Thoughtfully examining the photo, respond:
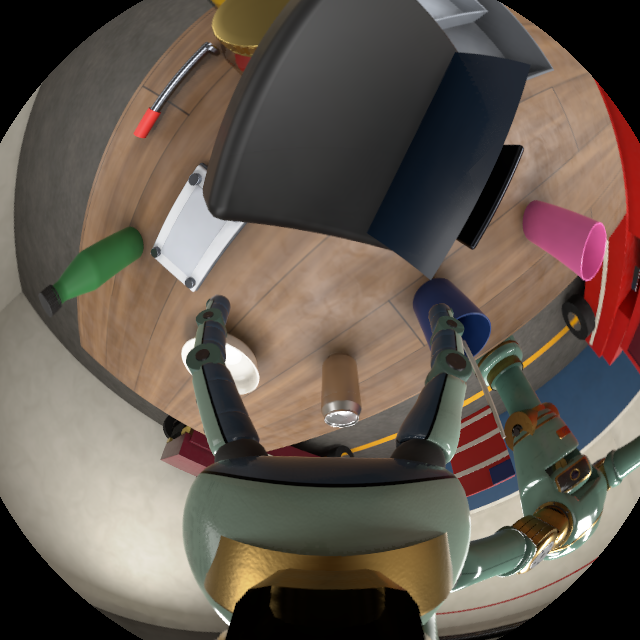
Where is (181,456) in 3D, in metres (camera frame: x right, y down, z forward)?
(-1.186, 1.169, 1.370)

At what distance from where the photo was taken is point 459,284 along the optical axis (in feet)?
0.966

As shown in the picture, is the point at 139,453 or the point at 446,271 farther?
the point at 139,453

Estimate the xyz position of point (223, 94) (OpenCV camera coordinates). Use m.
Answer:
(-0.117, -0.273, 0.146)

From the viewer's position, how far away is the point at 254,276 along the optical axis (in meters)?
0.301

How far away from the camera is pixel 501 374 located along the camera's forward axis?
1.447 feet

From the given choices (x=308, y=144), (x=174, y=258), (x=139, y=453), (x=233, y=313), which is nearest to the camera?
(x=308, y=144)

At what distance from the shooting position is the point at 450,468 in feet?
8.239

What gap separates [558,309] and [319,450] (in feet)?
11.538

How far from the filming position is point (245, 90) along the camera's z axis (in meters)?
0.029

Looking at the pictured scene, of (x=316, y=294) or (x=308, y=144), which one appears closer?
(x=308, y=144)

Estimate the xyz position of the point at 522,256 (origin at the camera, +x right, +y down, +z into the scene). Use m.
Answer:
(0.345, -0.108, 0.251)

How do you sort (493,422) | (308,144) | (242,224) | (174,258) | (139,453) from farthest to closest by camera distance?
(139,453)
(174,258)
(242,224)
(493,422)
(308,144)

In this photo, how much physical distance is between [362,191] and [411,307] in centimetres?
29.0

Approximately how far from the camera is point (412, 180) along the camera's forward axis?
0.200 feet

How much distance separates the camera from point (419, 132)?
5.3cm

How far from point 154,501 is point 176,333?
4.066 meters

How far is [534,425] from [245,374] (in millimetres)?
638

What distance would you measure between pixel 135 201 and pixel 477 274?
54.7 centimetres

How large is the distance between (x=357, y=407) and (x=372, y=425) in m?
2.372

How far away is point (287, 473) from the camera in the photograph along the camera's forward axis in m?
0.028

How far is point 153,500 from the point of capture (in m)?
1.942

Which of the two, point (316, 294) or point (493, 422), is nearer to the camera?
point (493, 422)
